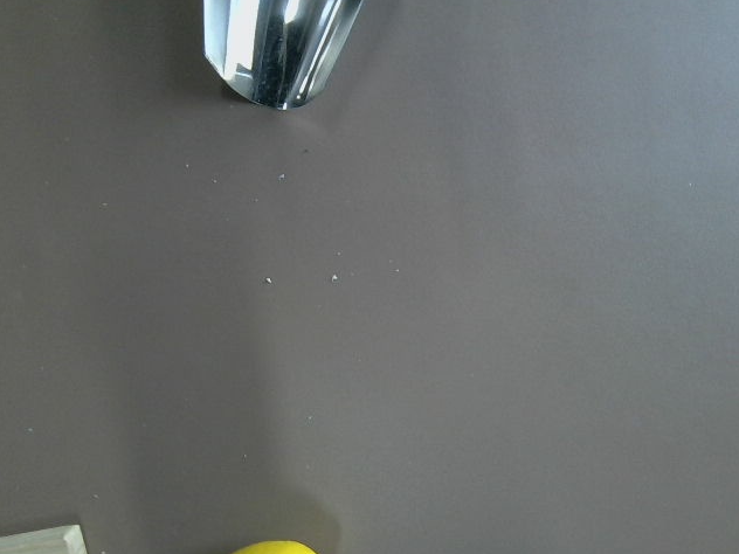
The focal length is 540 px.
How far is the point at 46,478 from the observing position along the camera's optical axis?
1.108 feet

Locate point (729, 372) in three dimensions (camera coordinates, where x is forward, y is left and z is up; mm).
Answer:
(339, -227, -60)

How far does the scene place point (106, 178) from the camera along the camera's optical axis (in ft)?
1.067

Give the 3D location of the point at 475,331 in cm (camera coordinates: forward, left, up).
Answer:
(33.5, -6.6, -3.4)

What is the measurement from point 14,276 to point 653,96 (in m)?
0.403

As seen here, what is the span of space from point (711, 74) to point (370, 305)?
0.251 meters

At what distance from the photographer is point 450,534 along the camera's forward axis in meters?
0.344

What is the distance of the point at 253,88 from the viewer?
314 millimetres

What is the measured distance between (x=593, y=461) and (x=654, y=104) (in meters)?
0.224

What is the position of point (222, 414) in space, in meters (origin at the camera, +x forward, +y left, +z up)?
(0.337, 0.091, -0.085)

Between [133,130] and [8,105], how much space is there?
0.075 metres

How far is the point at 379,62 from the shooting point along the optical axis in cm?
32.3

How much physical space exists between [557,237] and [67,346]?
308 millimetres

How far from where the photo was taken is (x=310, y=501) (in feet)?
1.120

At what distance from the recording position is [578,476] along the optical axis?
0.342 meters

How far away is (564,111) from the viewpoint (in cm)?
32.6

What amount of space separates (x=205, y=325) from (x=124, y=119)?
13.2 cm

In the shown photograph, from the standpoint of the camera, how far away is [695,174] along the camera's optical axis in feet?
1.082
